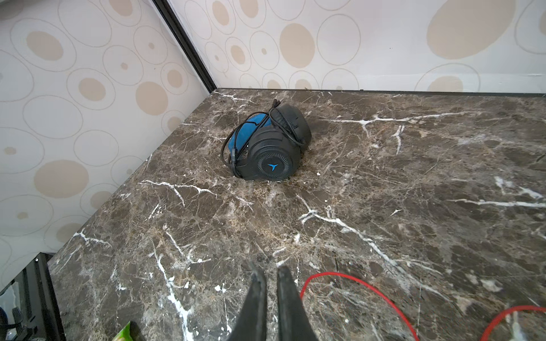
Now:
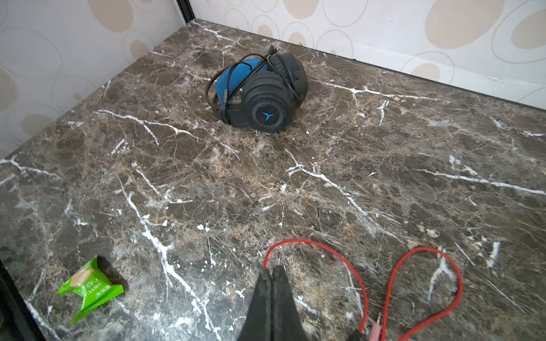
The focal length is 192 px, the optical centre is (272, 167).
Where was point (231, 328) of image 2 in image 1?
out of view
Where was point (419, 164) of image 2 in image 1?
[454, 193]
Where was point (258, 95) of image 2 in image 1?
[261, 149]
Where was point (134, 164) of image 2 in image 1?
[164, 226]
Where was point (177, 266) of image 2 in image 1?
[196, 333]
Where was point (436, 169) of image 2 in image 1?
[480, 197]
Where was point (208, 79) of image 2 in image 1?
[225, 138]
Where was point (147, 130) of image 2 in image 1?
[176, 193]
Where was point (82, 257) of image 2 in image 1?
[119, 323]
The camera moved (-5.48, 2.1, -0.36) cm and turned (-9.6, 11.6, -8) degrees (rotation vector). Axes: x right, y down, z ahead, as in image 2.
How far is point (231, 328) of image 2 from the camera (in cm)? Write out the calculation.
Match in image 1: out of view, so can't triangulate
Estimated depth ~ 24.2 cm
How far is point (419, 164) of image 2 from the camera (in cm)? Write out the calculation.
Match in image 1: (454, 193)
Lens distortion: small
With the camera's turn undone = (454, 193) rotated by (9.6, -11.6, 8) degrees = (387, 178)
Disparity in x = 387 - 419 = -32 px
Pixels from centre = 387 - 272 = 115 px
Depth = (focal length * move right - pixels from centre * move ahead) / disparity = (192 * (-5.48) - 115 * (-0.36)) / (-32) = (-1052.16 - (-41.4)) / (-32) = -1010.76 / (-32) = 31.6 cm
